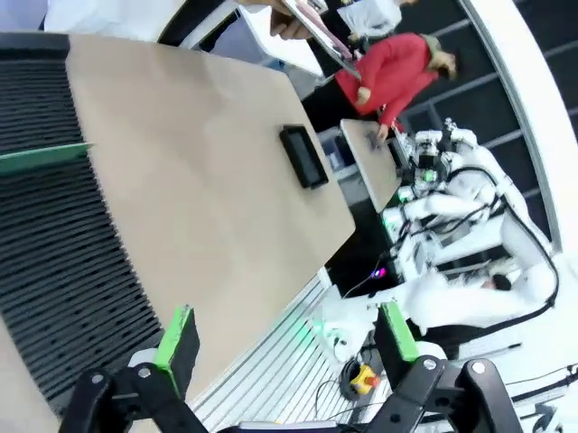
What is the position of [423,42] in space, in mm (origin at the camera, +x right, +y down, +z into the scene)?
(892, -1183, 1813)

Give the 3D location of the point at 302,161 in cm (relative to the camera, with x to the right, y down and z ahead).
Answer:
(4.1, -16.5, 89.5)

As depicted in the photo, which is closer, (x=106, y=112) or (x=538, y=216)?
(x=106, y=112)

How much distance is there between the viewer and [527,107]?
3229mm

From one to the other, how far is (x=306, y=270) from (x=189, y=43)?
1.937 feet

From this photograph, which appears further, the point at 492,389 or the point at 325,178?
the point at 325,178

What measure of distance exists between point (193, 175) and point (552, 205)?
4782mm

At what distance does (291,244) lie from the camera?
2.417ft

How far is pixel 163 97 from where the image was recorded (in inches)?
21.09

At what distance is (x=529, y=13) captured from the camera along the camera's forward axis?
290.4 cm

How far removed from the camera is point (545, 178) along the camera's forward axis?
3.393 metres

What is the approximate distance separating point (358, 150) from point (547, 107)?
10.934ft

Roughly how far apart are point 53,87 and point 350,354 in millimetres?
1036

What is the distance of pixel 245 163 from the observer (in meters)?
0.688

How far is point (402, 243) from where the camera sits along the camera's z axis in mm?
2084

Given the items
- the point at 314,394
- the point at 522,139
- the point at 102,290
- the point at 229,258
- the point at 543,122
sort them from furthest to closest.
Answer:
the point at 522,139 > the point at 543,122 > the point at 314,394 > the point at 229,258 > the point at 102,290

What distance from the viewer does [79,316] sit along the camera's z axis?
0.286 m
